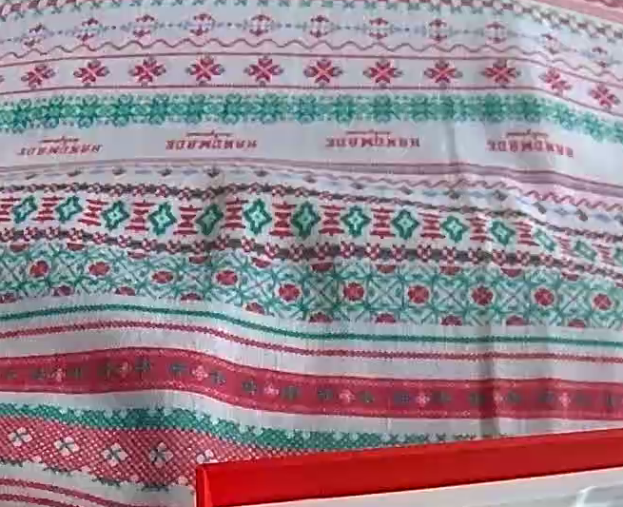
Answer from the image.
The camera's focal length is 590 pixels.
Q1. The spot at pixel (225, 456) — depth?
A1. 0.197m

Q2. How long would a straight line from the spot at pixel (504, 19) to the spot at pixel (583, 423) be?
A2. 0.238m

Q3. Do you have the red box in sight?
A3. yes

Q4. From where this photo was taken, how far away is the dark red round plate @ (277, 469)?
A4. no dark red round plate visible

